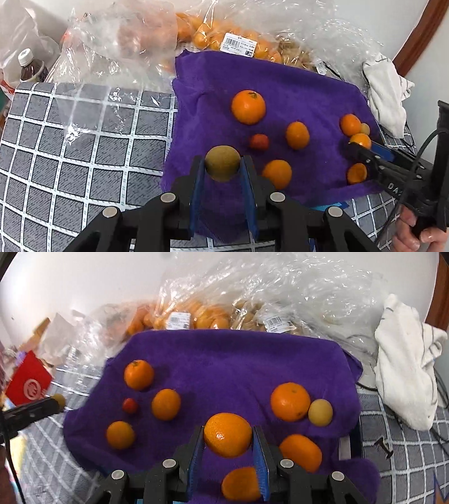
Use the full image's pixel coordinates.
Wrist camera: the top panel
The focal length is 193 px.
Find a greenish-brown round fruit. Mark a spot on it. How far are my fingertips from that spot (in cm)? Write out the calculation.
Where the fingertips would meet: pixel (221, 161), depth ≈ 13.1 cm
Greenish-brown round fruit: pixel (223, 163), depth ≈ 11.5 cm
Forward = object depth − fingertip depth = 11.5 − 13.1 = -1.6 cm
Right of the fingertips ≈ 0.1 cm
Down from the fingertips ≈ -0.4 cm
Distance = √(forward² + right² + down²) = √((-1.6)² + 0.1² + (-0.4)²) = 1.7 cm
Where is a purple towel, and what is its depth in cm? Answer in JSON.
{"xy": [303, 82], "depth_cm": 31.0}
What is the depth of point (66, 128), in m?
0.17
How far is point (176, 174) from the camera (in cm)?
15.8
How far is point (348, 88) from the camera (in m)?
0.33
